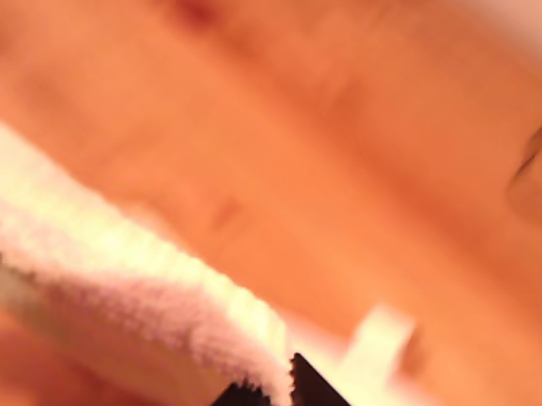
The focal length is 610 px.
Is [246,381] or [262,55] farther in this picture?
[262,55]

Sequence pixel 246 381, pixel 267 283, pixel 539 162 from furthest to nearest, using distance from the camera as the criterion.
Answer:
pixel 539 162
pixel 267 283
pixel 246 381

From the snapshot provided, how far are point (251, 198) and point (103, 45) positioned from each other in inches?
6.82

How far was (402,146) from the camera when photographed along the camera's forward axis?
490 millimetres

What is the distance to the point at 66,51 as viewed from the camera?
47.6cm

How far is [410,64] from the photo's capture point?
21.26 inches

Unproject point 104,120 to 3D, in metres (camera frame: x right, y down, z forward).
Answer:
(-0.121, -0.060, 0.450)

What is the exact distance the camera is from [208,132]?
462mm

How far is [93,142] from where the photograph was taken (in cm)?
43.9

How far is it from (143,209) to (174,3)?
7.91 inches

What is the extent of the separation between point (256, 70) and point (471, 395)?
29.3 centimetres

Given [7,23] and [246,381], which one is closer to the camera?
[246,381]

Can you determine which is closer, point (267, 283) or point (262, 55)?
point (267, 283)

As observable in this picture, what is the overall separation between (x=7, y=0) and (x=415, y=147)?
340 millimetres

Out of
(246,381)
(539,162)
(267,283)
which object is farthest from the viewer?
(539,162)

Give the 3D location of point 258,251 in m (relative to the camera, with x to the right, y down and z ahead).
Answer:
(-0.009, 0.033, 0.418)

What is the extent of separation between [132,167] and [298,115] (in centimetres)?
13.7

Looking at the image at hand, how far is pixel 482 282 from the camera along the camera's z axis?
438 millimetres

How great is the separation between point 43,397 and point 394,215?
10.49 inches

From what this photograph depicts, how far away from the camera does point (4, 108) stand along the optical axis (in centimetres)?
44.0

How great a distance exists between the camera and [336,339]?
395mm

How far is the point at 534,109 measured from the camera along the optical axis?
539 millimetres

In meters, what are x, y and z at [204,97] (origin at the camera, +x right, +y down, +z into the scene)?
(-0.051, -0.081, 0.479)
